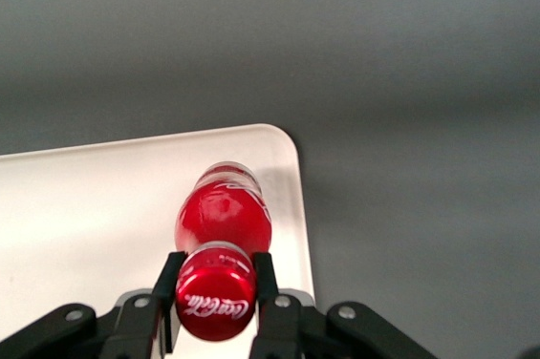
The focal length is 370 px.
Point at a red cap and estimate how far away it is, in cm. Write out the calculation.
Pixel: (216, 283)
Edges: (216, 242), (216, 340)
Size in pixels = 340 - 242 = 98 px
Real size ~ 3.0 cm
Depth = focal length * real size / size in pixels = 370 * 3.0 / 98 = 11.3 cm
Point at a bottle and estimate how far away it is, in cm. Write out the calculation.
Pixel: (222, 227)
Edges: (185, 251), (265, 251)
Size in pixels = 265 - 185 = 80 px
Real size ~ 3.4 cm
Depth = focal length * real size / size in pixels = 370 * 3.4 / 80 = 15.7 cm
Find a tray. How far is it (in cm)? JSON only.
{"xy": [44, 230], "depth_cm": 36.7}
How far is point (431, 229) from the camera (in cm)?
34.6
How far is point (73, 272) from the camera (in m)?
0.363
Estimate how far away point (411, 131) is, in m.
0.351
